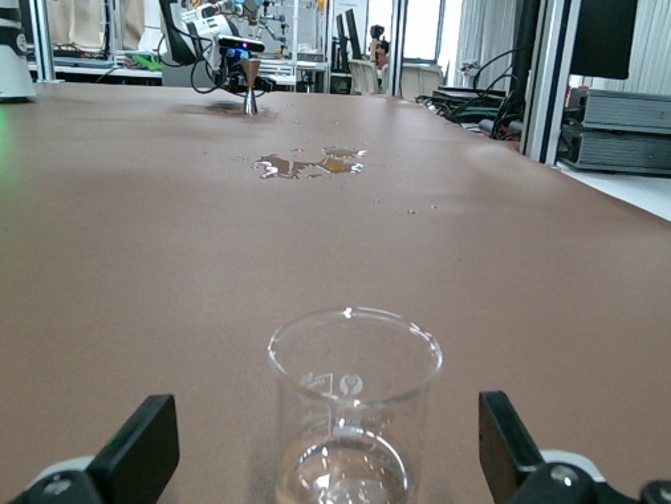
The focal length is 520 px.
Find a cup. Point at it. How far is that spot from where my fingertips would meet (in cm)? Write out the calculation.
Where the fingertips would meet: at (329, 398), depth ≈ 16.4 cm
Cup: at (356, 369), depth ≈ 24.2 cm
Ahead = object depth - fingertip depth = 24.2 - 16.4 = 7.8 cm
Right of the fingertips ≈ 0.7 cm
Down from the fingertips ≈ 1.4 cm
Total distance = sqrt(ahead^2 + right^2 + down^2) = sqrt(7.8^2 + 0.7^2 + 1.4^2) = 8.0 cm
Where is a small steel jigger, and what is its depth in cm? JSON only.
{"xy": [249, 64], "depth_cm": 111.2}
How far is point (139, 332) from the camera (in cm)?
26.0
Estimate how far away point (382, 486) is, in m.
0.175
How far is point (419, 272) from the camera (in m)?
0.356
